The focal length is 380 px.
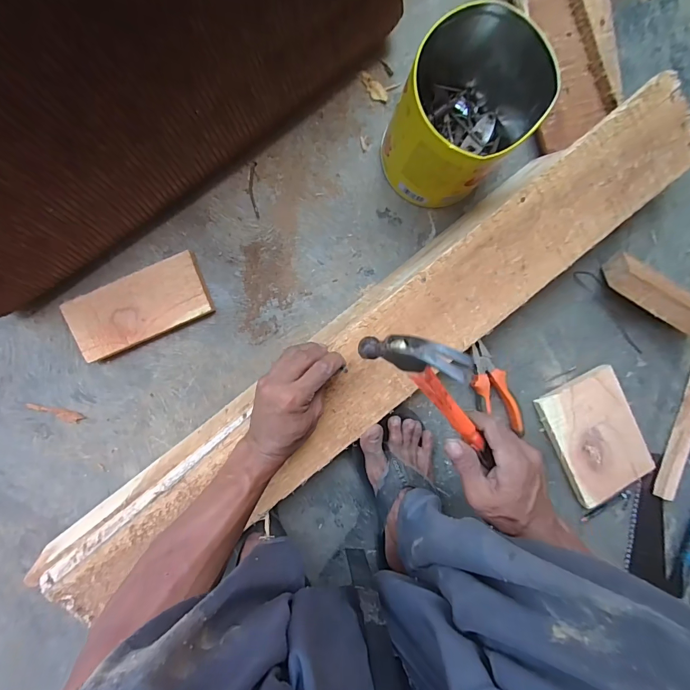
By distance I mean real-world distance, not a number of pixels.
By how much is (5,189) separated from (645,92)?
0.73 m

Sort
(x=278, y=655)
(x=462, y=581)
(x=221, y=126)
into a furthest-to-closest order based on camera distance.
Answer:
1. (x=221, y=126)
2. (x=462, y=581)
3. (x=278, y=655)

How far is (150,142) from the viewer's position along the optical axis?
41.8 centimetres

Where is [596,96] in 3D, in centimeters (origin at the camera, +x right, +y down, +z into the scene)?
(32.9, -32.6, 53.1)

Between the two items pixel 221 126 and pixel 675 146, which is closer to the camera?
pixel 221 126

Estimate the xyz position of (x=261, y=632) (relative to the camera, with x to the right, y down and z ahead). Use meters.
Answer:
(-0.057, 0.195, 0.248)

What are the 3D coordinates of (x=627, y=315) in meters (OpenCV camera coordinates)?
(0.415, -0.042, 0.587)

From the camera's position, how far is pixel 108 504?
0.48 meters

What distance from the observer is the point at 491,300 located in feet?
1.62

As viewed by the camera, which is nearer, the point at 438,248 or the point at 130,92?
the point at 130,92

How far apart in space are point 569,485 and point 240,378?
20.45 inches

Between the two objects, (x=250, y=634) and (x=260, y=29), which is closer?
(x=250, y=634)

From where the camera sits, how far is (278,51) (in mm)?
433

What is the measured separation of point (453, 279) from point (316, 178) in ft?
0.79

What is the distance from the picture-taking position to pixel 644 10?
57.3cm

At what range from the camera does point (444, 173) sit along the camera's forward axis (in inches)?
17.54

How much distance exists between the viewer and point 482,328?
493mm

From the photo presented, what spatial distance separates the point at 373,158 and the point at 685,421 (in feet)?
1.96

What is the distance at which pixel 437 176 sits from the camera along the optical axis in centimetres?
46.0

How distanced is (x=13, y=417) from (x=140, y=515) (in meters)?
0.24

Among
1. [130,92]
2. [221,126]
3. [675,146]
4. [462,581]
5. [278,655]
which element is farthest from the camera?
[675,146]

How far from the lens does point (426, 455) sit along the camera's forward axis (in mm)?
532

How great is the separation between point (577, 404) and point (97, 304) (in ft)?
2.23
